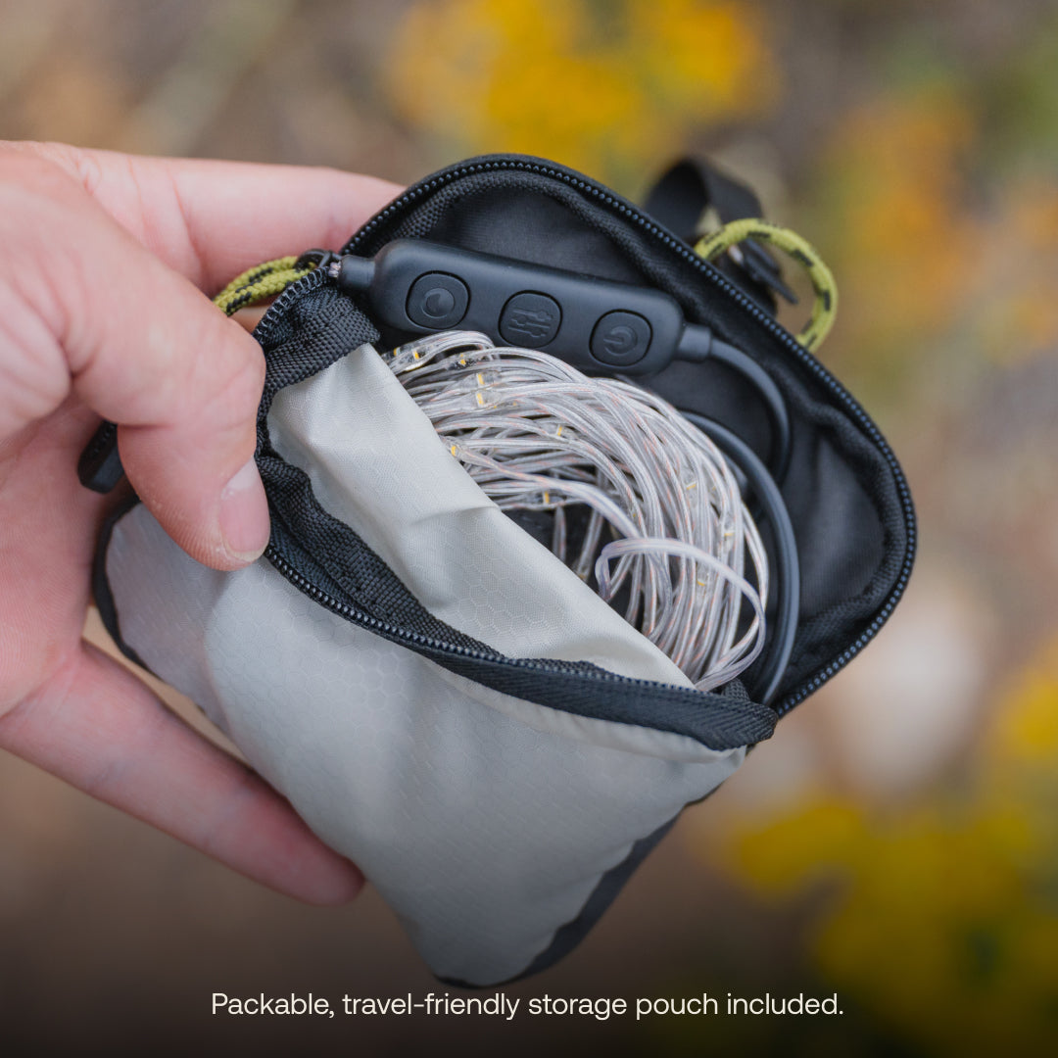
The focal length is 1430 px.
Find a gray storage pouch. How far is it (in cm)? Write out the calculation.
Position in the image: (483, 613)
Edge pixels: (349, 855), (679, 246)
Span in the image = √((679 − 349)² + (855 − 246)²) = 693 px
Actual span ≈ 12.4 cm
Distance from the camera = focal length × actual span / span in the image = 1430 × 12.4 / 693 = 25.6 cm
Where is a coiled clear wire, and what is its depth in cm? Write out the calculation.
Position in the image: (621, 487)
Edge pixels: (434, 334), (764, 633)
Span in the image = √((764 − 434)² + (633 − 334)²) = 445 px
Actual span ≈ 8.0 cm
Distance from the camera = focal length × actual span / span in the image = 1430 × 8.0 / 445 = 25.7 cm
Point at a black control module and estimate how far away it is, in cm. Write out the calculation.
Position in the image: (517, 306)
Edge pixels: (333, 267), (704, 334)
Span in the image = √((704 − 333)² + (334 − 267)²) = 377 px
Actual span ≈ 6.6 cm
Distance from the camera = focal length × actual span / span in the image = 1430 × 6.6 / 377 = 25.0 cm
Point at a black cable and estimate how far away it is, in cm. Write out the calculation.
Position in the image: (783, 554)
Edge pixels: (737, 434), (775, 695)
Span in the image = √((775 − 737)² + (695 − 434)²) = 264 px
Actual span ≈ 4.8 cm
Distance from the camera = focal length × actual span / span in the image = 1430 × 4.8 / 264 = 26.0 cm
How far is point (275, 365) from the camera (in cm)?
24.6
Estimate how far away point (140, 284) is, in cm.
22.6
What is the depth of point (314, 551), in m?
0.253
